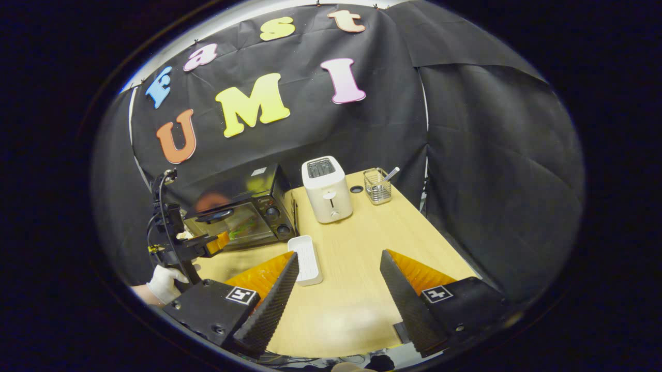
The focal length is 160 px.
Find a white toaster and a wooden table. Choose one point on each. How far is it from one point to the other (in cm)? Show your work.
White toaster: at (327, 189), depth ≈ 46.4 cm
Wooden table: at (372, 242), depth ≈ 42.4 cm
Gap across the image ≈ 20.7 cm
Depth gap = 46.4 − 42.4 = 4.0 cm
Straight-line distance = √(gap across the image² + depth gap²) = √(20.7² + 4.0²) = 21.1 cm
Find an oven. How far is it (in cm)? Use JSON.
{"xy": [238, 214], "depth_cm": 39.6}
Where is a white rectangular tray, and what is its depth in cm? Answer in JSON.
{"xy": [306, 253], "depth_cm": 41.7}
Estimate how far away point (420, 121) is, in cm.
78.7
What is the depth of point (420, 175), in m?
0.990
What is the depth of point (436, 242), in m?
0.360
